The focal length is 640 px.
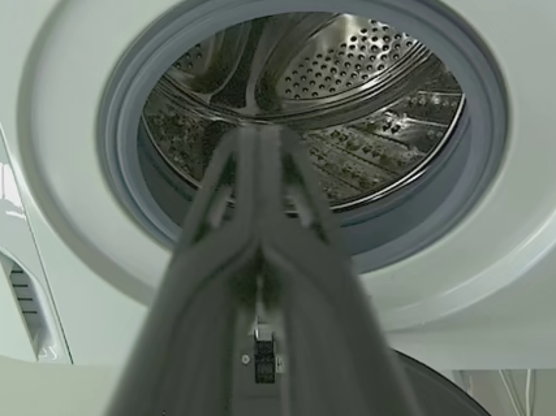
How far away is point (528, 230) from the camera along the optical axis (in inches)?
24.56

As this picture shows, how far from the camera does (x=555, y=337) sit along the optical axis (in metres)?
0.726

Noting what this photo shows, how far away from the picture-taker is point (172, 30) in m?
0.459

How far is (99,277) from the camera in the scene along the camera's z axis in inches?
25.07

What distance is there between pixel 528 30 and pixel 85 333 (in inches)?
20.63

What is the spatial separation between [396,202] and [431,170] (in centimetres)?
5.9

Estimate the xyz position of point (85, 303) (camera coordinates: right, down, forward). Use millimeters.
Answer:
(-197, 96, 664)

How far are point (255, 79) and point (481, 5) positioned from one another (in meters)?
0.516

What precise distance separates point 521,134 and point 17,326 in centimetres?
53.8

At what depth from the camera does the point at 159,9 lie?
0.448 metres

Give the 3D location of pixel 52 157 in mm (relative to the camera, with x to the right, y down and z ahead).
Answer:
(-193, -43, 541)

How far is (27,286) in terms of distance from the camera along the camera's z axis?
650 millimetres

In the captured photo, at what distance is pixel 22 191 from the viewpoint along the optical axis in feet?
1.811

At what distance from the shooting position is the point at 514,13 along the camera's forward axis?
458 millimetres

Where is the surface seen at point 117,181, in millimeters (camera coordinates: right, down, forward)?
(-143, -24, 566)

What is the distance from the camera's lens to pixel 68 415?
4.197ft
